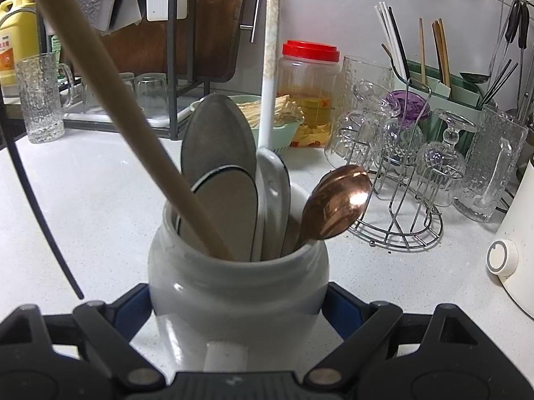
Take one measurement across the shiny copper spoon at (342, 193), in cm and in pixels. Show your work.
True size ≈ 2.9 cm
Endpoints: (316, 240), (358, 165)
Size in the image = sqrt((358 - 316)^2 + (240 - 165)^2) = 86 px
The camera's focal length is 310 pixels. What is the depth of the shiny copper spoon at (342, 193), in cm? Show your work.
Depth = focal length * true size / size in the image = 310 * 2.9 / 86 = 10.5 cm
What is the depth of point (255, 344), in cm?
9.8
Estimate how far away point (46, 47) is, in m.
0.448
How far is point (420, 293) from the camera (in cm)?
24.5
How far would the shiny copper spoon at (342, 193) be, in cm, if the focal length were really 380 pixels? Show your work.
Depth = focal length * true size / size in the image = 380 * 2.9 / 86 = 12.8 cm
